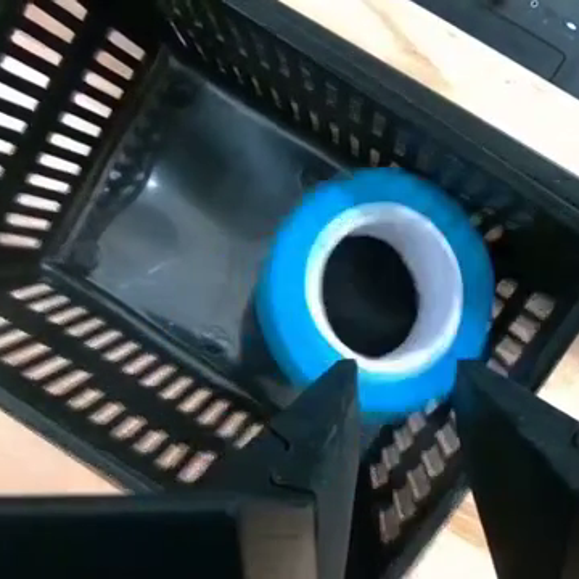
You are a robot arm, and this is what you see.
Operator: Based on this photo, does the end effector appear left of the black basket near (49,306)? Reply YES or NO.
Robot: NO
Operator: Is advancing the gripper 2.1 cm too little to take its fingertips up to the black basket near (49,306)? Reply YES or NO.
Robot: YES
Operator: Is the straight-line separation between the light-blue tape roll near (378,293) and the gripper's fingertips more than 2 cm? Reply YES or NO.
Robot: YES
